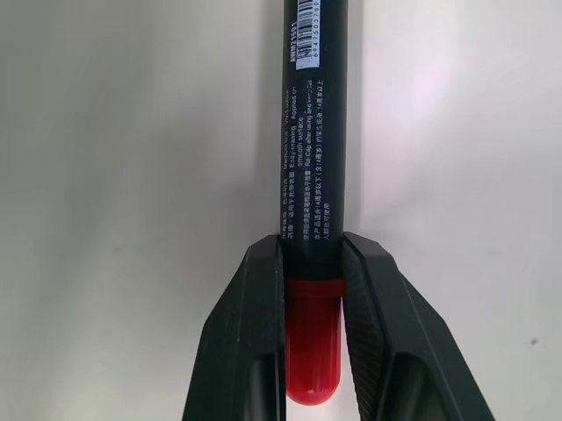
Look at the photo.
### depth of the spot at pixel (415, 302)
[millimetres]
About 66 millimetres.

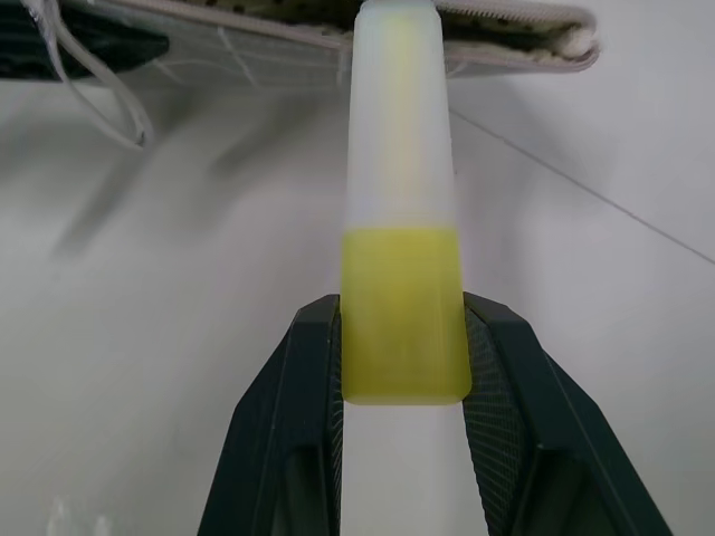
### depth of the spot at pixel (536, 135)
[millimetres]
About 255 millimetres.

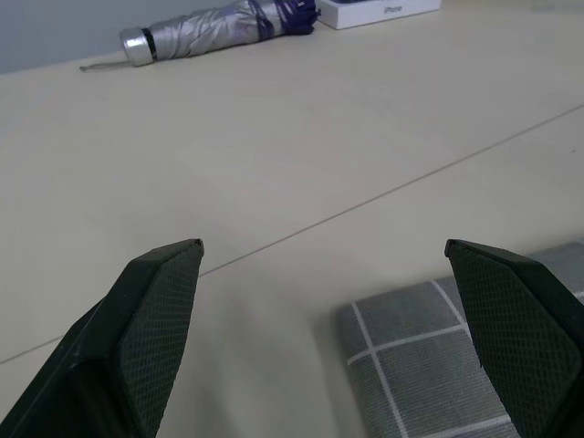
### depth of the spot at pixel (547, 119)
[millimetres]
About 294 millimetres.

